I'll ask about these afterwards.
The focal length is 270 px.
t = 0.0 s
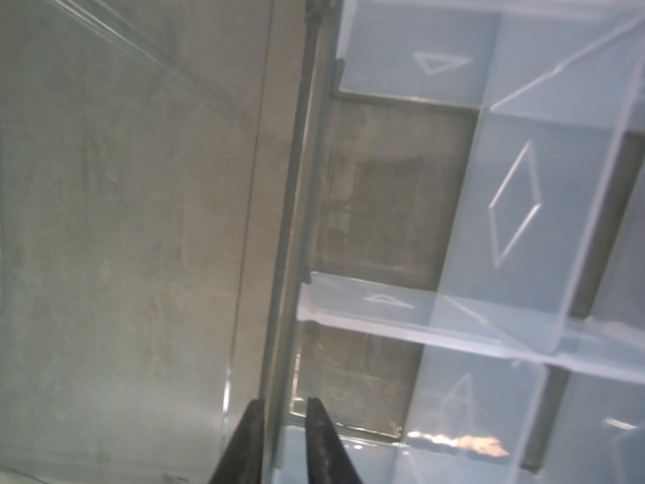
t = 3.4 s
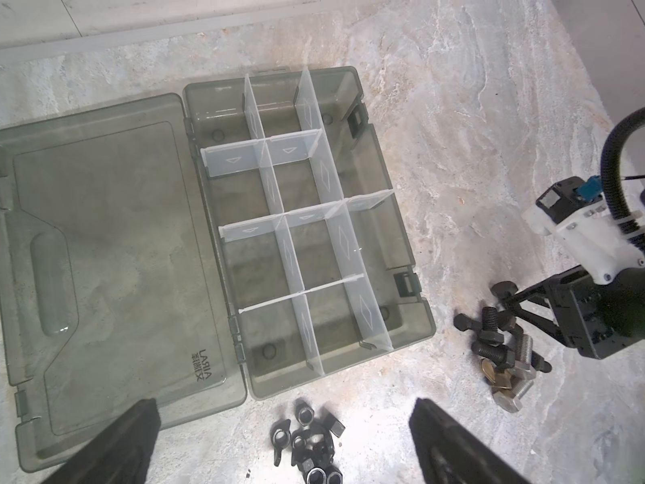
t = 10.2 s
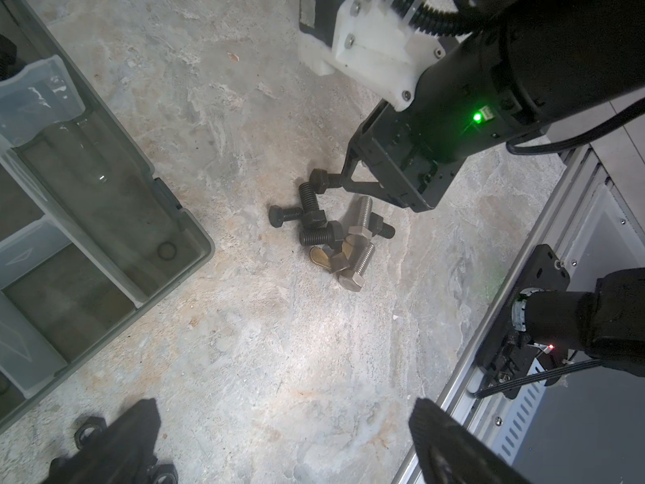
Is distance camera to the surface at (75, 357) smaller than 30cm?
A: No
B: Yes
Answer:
B
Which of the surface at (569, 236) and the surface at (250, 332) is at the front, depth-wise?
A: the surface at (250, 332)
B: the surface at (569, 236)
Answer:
A
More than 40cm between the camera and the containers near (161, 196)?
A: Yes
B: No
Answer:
B
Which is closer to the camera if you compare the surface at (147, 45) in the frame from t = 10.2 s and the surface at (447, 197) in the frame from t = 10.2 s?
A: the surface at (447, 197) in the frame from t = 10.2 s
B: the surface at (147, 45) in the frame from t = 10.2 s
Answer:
B
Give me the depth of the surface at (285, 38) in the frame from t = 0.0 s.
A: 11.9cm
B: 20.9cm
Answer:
A
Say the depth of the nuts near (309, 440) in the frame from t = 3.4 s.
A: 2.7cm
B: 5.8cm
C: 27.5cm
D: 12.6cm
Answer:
C
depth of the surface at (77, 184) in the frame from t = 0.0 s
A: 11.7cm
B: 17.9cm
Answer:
A
